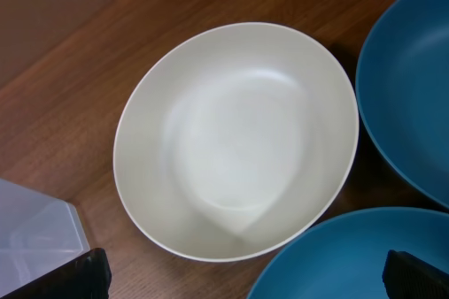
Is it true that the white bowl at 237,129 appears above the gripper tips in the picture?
yes

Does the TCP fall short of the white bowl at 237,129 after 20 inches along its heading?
no

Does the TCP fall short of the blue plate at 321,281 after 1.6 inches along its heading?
yes

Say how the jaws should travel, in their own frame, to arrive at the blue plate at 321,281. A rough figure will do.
0.05 metres to the right, 0.10 metres down, 0.08 metres forward

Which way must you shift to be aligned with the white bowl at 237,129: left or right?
left

